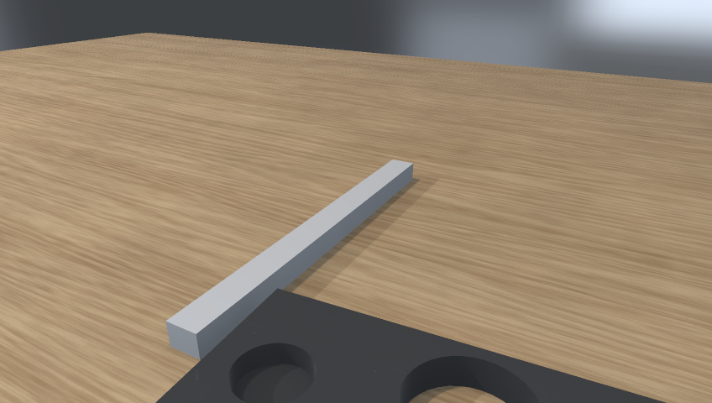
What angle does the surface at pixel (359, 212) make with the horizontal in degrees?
around 89°
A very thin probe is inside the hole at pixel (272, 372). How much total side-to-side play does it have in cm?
around 2.6 centimeters
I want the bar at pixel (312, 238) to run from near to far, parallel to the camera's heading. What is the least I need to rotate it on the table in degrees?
around 28°
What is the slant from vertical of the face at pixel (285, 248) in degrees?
around 90°
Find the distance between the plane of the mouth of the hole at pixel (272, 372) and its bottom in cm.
around 0.8 centimeters
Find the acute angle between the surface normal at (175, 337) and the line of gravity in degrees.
around 90°
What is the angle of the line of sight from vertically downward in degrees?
around 65°
